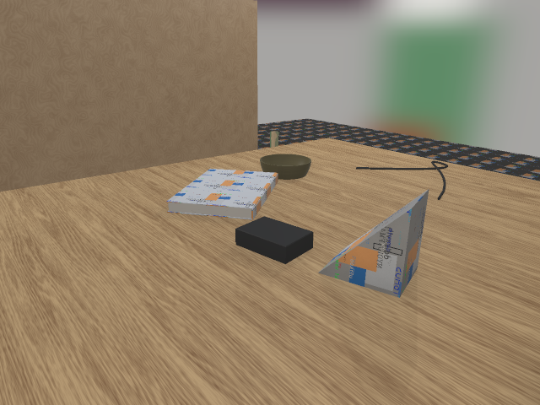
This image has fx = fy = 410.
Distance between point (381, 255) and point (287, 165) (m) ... 0.430
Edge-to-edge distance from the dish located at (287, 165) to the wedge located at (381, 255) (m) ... 0.266
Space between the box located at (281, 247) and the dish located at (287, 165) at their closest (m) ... 0.217
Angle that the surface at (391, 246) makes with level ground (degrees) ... 90
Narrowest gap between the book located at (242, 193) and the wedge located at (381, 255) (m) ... 0.132
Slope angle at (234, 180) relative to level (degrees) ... 0
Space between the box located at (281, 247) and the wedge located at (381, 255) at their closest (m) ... 0.029
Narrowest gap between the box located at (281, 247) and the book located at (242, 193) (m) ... 0.040
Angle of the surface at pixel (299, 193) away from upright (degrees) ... 90
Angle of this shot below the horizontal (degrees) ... 20
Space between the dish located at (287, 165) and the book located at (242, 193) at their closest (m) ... 0.010
